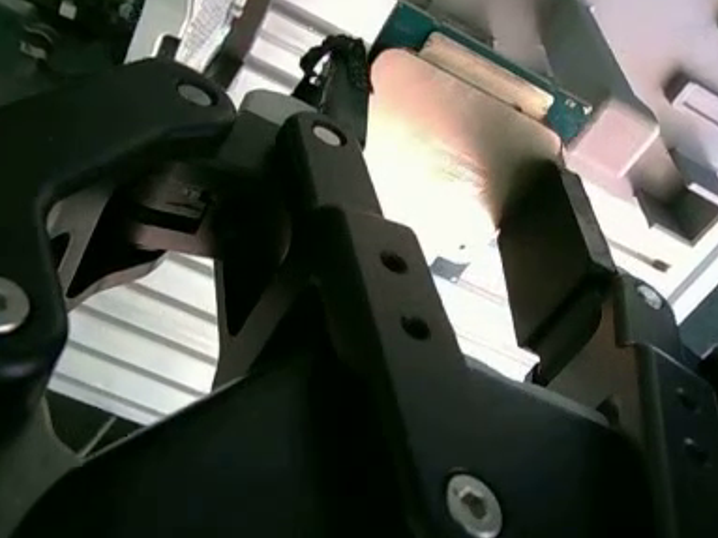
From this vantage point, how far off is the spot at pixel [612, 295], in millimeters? 119 mm
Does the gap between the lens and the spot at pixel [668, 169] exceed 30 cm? yes
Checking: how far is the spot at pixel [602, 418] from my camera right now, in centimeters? 9.4 cm
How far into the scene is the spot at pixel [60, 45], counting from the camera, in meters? 0.386 m
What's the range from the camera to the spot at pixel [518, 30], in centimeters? 39.8 cm
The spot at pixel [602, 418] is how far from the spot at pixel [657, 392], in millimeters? 8 mm
